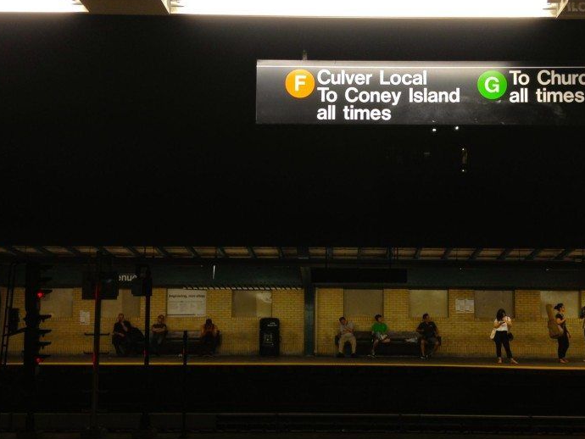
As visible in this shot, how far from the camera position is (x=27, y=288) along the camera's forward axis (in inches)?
387

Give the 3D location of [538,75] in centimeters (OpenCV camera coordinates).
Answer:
(206, -120, 540)

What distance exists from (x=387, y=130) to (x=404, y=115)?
7073 mm

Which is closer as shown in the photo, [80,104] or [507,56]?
[507,56]

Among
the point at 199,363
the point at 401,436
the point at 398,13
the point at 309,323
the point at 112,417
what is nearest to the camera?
the point at 398,13

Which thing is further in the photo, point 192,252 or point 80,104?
point 192,252

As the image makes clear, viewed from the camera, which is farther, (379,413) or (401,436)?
(379,413)

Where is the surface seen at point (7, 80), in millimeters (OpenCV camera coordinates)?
(-4721, -2305, 11419)

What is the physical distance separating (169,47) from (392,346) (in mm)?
11630

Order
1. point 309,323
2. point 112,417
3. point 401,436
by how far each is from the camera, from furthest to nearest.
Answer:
point 309,323, point 112,417, point 401,436

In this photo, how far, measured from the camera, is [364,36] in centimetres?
988

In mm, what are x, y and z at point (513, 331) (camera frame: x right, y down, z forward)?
(6811, 3460, 19580)

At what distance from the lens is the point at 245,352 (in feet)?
66.2

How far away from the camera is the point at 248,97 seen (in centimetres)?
1238

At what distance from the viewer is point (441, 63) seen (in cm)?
546

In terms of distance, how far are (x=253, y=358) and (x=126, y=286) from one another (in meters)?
5.17

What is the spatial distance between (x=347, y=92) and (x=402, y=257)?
35.1 feet

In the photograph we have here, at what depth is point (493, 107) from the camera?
17.7ft

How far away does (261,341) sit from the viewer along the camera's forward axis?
19.7 m

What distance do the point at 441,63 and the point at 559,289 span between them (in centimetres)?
1573

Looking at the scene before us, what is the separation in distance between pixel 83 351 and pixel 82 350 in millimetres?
36

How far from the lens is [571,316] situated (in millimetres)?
19508

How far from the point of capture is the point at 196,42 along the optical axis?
35.3 feet
